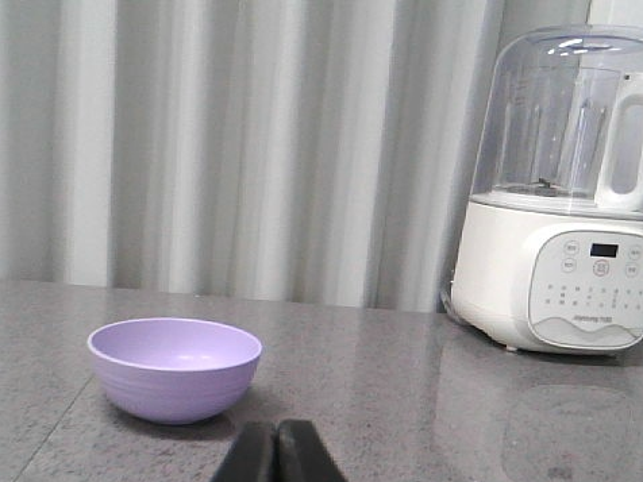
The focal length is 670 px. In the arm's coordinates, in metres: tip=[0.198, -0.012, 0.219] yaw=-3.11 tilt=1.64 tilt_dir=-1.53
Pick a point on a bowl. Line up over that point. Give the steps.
Bowl: pixel (169, 370)
Where the gripper would land: below the picture
Offset right in the picture ≈ -0.061 m
Offset up in the picture ≈ 0.318 m
Picture right, in the arm's axes = (cos(yaw), sin(yaw)) = (cos(-3.11), sin(-3.11)) = (-1.000, -0.032)
Picture up, in the arm's axes = (-sin(yaw), cos(yaw)) = (0.032, -1.000)
Move = offset right × picture right + offset up × picture up = -0.061 × (-1.000, -0.032) + 0.318 × (0.032, -1.000) = (0.071, -0.316) m
New position = tip + move = (0.198, -0.012) + (0.071, -0.316) = (0.269, -0.328) m
Distance to move = √(0.071² + (-0.316)²) = 0.324 m
Already lined up (within 0.02 m)? 0.324 ≥ 0.02, so no
